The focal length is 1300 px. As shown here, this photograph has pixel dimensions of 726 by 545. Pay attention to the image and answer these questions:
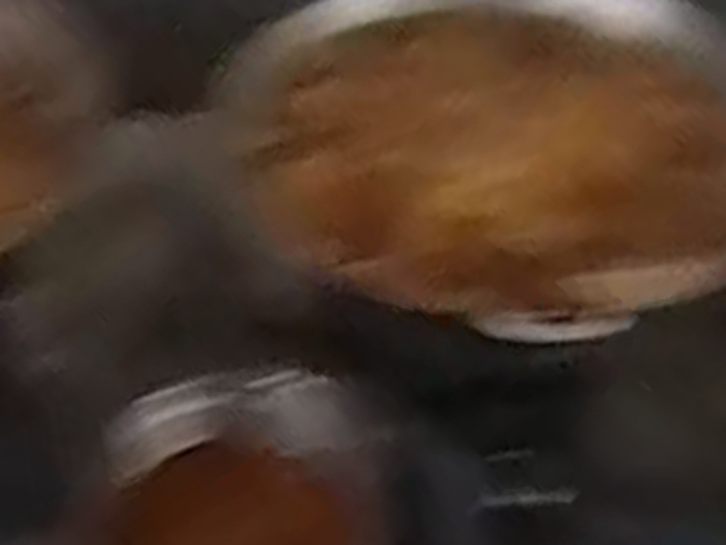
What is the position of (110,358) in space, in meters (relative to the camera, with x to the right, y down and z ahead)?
(-0.232, 0.079, 1.191)

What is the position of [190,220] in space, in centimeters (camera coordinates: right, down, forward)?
(-16.3, -4.9, 123.3)

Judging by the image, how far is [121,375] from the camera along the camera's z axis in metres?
1.177

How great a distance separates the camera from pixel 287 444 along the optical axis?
1107 millimetres

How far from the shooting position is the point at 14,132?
110.4cm

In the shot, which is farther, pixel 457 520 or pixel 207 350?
pixel 207 350

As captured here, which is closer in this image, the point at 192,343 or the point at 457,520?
the point at 457,520

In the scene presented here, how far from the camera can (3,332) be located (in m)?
1.114

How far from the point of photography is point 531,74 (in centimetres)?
113.1

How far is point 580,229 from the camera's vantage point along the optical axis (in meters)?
0.972

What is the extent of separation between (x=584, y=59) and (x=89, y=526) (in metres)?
0.585

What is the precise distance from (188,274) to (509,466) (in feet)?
1.237

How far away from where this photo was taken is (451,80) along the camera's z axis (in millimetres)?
1125

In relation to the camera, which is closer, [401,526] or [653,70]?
[401,526]

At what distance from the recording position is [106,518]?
1.100 metres

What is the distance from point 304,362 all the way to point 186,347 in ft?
0.372

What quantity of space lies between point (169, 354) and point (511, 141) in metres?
0.362

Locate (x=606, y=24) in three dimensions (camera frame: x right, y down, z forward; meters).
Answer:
(0.215, -0.218, 1.158)

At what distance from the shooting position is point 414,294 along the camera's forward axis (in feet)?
3.104

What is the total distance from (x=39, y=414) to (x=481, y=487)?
0.392m

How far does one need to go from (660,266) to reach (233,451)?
1.292ft
